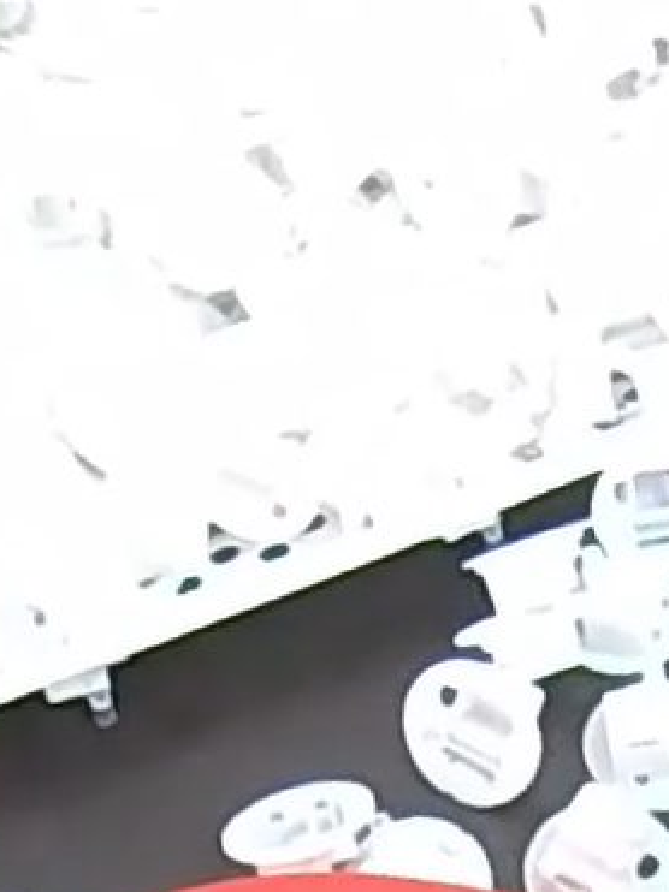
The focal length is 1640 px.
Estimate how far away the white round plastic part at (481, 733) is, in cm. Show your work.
Opposite edges: (471, 657), (471, 808)
Physical size ≈ 3.4 cm
Apparent size = 808 - 657 = 151 px
Distance from the camera = focal length · physical size / apparent size = 1640 · 3.4 / 151 = 36.9 cm
